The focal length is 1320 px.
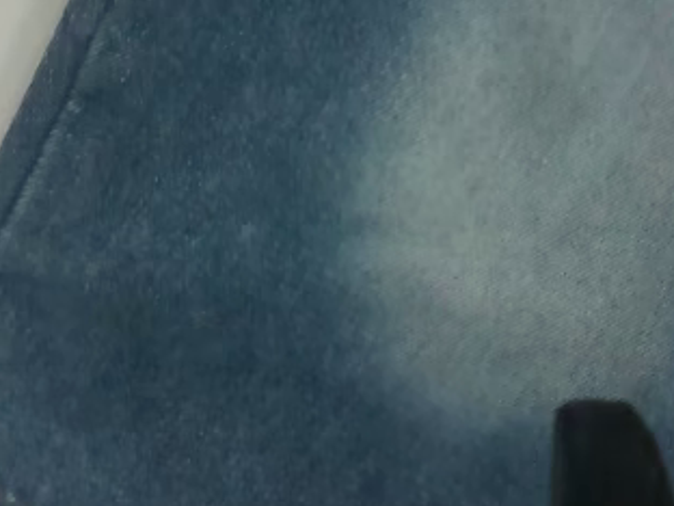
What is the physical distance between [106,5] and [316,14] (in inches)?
1.94

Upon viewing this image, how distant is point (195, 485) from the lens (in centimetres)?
31.6

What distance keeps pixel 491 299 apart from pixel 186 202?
0.077 meters

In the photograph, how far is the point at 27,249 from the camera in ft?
1.015

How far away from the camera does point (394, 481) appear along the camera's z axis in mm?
321

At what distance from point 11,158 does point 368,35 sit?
8.9 centimetres

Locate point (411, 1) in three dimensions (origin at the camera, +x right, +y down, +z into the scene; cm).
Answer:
(1.8, -6.1, 31.9)

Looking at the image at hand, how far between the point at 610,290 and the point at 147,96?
12.1 centimetres

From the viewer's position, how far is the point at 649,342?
0.324m

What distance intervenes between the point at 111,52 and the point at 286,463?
10.6 cm

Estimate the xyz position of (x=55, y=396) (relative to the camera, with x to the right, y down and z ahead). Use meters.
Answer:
(-0.065, 0.033, 0.311)

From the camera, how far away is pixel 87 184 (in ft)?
1.019

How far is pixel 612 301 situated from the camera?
323 millimetres

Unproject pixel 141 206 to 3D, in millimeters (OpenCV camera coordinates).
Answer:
(-46, -11, 312)

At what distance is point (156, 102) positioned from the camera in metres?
0.312

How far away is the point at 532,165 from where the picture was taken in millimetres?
322

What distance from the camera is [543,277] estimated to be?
0.322 metres

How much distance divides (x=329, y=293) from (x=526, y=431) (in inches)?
2.32
